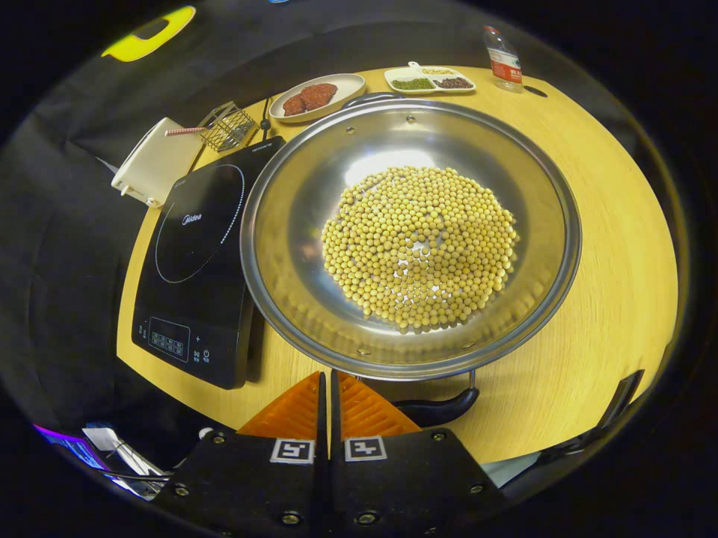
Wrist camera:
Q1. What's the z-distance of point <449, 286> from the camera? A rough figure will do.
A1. Maybe 7 inches.

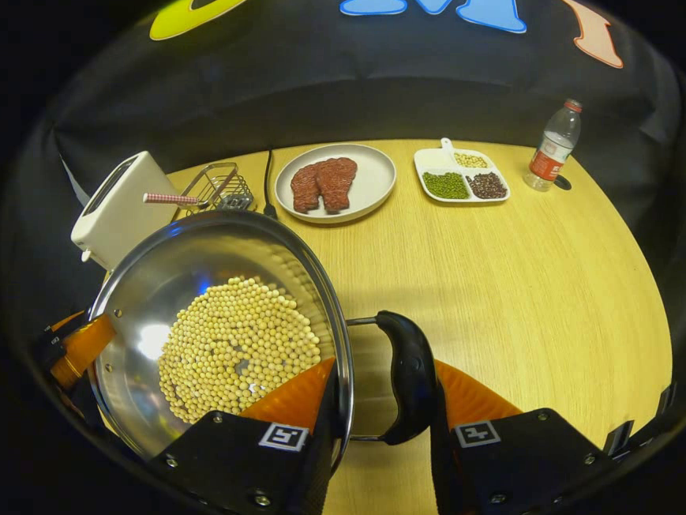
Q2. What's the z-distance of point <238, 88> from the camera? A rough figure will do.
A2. Maybe 15 inches.

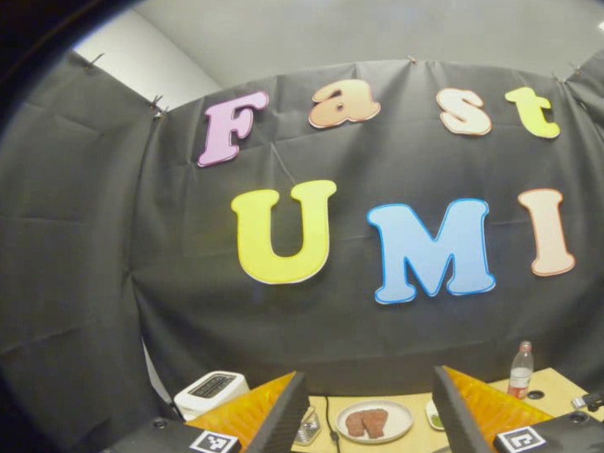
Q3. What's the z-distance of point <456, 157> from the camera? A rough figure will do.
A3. Maybe 30 inches.

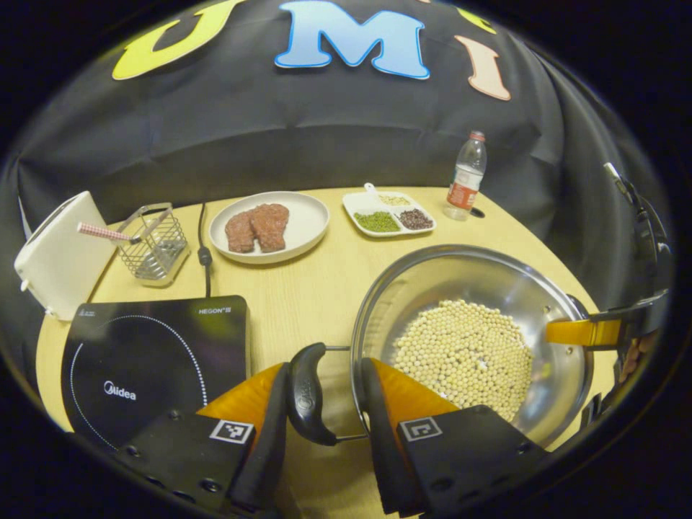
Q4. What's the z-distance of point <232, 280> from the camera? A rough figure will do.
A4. Maybe 12 inches.

